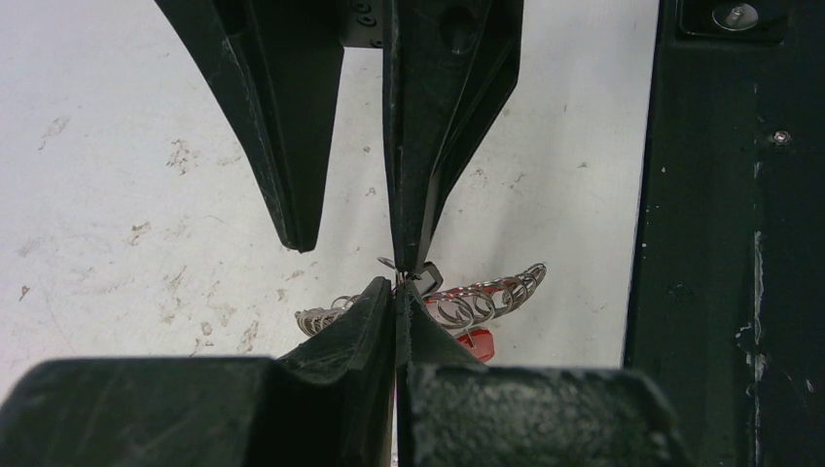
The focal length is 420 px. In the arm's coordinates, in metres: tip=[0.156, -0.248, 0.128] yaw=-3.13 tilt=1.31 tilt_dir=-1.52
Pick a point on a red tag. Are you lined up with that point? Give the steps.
Red tag: at (480, 338)
Where the gripper would land, going straight down: (429, 346)
Offset right in the picture ≈ 0.031 m
Offset up in the picture ≈ 0.002 m
Picture right, in the arm's axes = (cos(yaw), sin(yaw)) = (cos(-3.13), sin(-3.13)) = (-1.000, -0.012)
Picture up, in the arm's axes = (-sin(yaw), cos(yaw)) = (0.012, -1.000)
Move = offset right × picture right + offset up × picture up = 0.031 × (-1.000, -0.012) + 0.002 × (0.012, -1.000) = (-0.031, -0.002) m
Goal = tip + move = (0.156, -0.248) + (-0.031, -0.002) = (0.125, -0.250) m
Length of the move = √((-0.031)² + (-0.002)²) = 0.031 m
Lined up (within 0.02 m)? 0.031 ≥ 0.02, so no
